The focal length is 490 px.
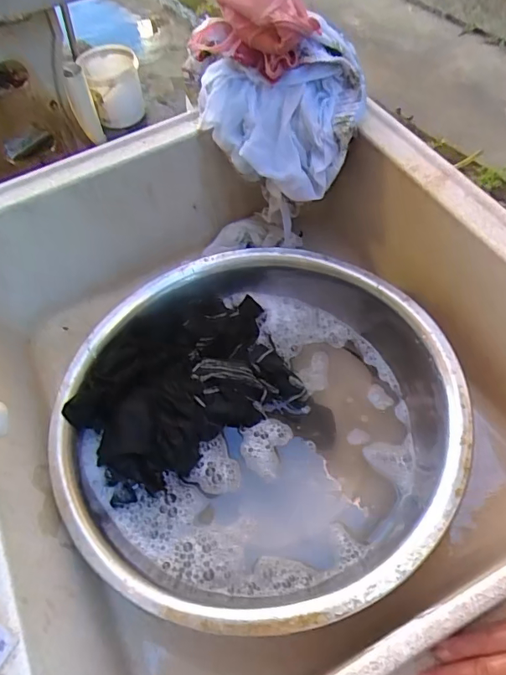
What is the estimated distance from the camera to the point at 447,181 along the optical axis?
0.513 m

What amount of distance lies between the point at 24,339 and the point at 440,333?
0.510 m

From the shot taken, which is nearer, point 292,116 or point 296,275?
point 292,116

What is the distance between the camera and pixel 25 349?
25.48 inches

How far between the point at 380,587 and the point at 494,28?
2553mm

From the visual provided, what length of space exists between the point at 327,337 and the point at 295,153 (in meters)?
0.225

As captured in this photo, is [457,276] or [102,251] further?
[102,251]

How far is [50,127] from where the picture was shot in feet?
5.219

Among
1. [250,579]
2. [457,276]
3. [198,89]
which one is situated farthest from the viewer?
[198,89]

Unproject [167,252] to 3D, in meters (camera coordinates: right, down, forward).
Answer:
(-0.122, -0.122, 0.706)

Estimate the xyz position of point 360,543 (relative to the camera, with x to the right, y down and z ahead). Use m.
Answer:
(0.106, 0.203, 0.486)

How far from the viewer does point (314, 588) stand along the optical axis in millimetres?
462

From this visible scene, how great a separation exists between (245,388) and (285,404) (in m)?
0.049

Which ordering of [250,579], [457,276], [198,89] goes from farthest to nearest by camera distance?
[198,89]
[457,276]
[250,579]

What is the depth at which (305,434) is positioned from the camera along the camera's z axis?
1.830 feet

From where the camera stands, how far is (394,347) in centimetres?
61.3

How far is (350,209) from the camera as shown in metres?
0.656

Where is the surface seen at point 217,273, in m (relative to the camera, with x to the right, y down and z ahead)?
(-0.045, -0.082, 0.630)

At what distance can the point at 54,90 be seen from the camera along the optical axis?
4.932ft

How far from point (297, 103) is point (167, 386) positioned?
350mm

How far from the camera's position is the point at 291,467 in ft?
1.755

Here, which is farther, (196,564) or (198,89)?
(198,89)

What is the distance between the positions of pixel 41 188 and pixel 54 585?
0.415 m
